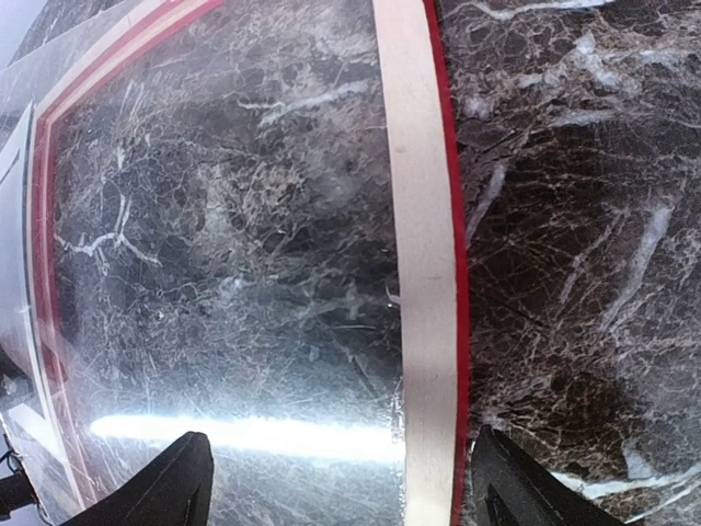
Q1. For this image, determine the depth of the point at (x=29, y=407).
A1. 13.2 in

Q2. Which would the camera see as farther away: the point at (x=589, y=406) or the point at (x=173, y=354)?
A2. The point at (x=173, y=354)

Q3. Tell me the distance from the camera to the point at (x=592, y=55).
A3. 3.4 in

